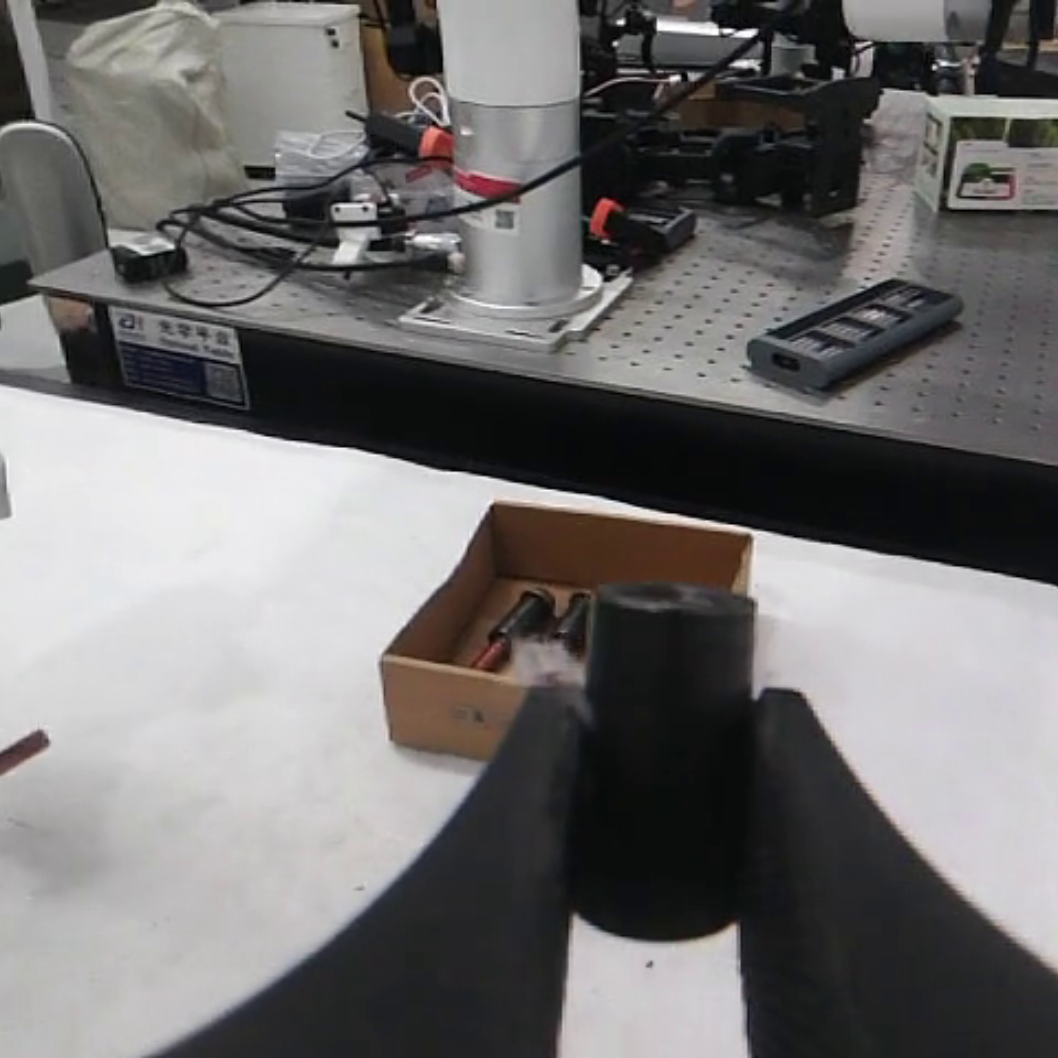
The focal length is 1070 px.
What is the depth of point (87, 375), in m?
0.891
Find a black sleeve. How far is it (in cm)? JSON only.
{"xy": [668, 651], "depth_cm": 10.8}
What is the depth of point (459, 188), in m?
0.792
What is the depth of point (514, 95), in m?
0.742
